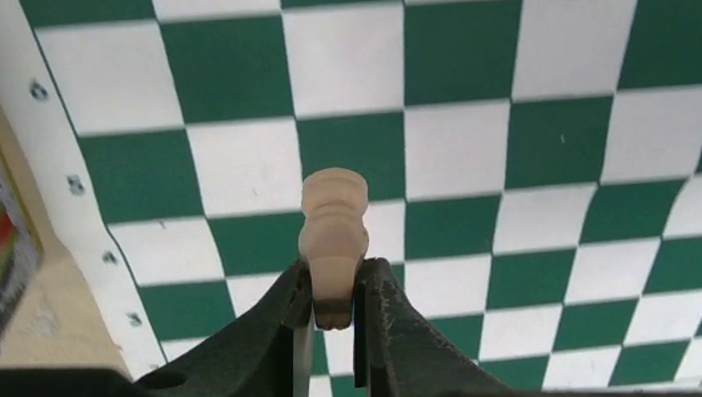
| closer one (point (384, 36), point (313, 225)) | point (313, 225) |
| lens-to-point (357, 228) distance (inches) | 5.7 |
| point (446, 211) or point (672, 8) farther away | point (446, 211) |
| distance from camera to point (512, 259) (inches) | 9.5 |
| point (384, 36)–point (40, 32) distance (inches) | 4.0 |
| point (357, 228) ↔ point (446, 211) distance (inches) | 3.4 |
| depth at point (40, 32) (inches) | 6.7 |
